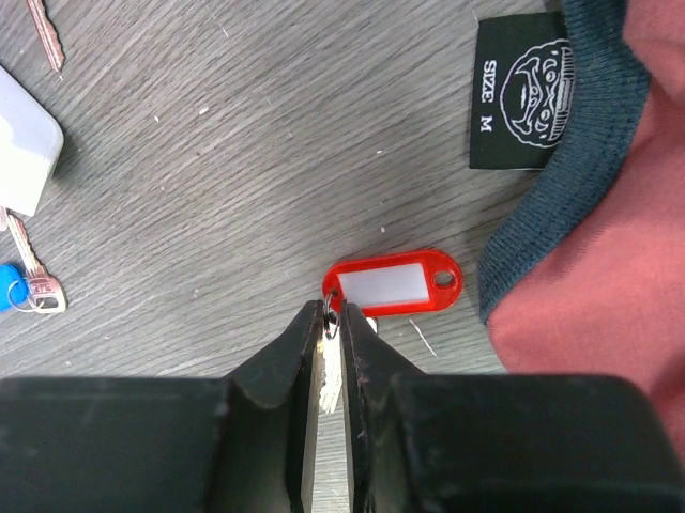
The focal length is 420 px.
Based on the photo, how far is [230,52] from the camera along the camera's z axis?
0.13m

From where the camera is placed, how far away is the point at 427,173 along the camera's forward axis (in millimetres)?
126

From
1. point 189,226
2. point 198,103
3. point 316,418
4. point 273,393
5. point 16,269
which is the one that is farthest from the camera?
point 16,269

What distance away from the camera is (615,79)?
95 mm

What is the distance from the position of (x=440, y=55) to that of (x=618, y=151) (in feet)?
0.17

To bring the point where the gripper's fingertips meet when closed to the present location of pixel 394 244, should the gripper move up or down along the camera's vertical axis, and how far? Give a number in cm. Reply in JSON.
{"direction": "up", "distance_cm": 2.3}

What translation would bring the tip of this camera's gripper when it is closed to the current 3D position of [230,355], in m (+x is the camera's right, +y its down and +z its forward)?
(-0.045, 0.024, 0.037)

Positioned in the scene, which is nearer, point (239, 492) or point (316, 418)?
point (239, 492)

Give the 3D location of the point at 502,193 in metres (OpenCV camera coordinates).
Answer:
(0.048, -0.019, 0.121)

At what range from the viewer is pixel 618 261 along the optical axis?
9.9 cm

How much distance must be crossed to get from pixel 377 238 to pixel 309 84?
53 millimetres

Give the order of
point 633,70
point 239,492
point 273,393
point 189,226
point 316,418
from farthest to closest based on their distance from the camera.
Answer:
point 189,226
point 316,418
point 633,70
point 273,393
point 239,492

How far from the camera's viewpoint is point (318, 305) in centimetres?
14.3

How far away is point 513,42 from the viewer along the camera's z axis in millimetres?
104

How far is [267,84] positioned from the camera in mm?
134

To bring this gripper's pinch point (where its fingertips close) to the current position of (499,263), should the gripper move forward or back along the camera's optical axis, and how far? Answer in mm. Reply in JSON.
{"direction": "back", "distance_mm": 39}

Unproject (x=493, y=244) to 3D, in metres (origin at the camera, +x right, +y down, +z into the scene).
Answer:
(0.042, -0.005, 0.113)

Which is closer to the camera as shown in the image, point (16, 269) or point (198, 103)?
point (198, 103)

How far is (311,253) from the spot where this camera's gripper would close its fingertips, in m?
0.02

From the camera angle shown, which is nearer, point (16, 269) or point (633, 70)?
point (633, 70)

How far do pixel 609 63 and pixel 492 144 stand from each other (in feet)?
0.10

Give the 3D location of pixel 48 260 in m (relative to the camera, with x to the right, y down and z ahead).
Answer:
(-0.144, -0.001, 0.207)

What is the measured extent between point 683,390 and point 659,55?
81mm

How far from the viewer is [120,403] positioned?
3.3cm

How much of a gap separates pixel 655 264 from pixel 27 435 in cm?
12.1

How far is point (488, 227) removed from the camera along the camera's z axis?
0.13 metres

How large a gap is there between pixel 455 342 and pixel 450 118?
73 mm
